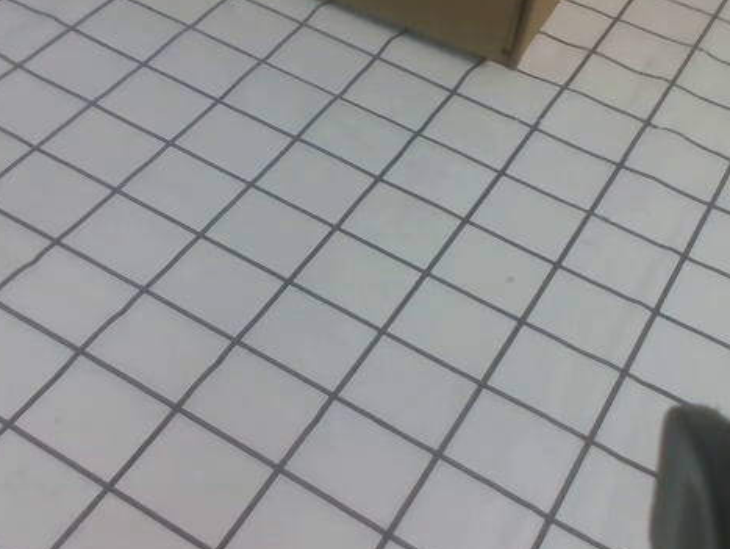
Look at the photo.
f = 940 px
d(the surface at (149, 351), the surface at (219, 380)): 32 millimeters
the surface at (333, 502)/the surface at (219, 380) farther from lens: the surface at (219, 380)
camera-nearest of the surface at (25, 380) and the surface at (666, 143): the surface at (25, 380)
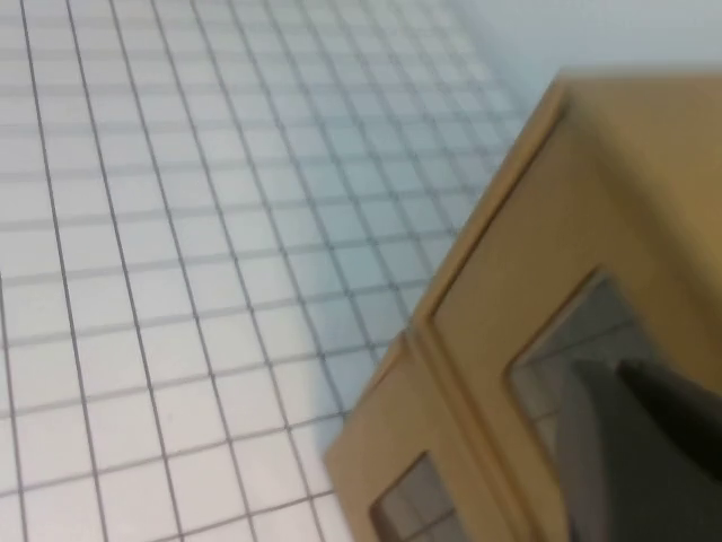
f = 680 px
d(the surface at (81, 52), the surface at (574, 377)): 651 millimeters
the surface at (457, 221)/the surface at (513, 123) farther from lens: the surface at (513, 123)
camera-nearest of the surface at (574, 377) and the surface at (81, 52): the surface at (574, 377)
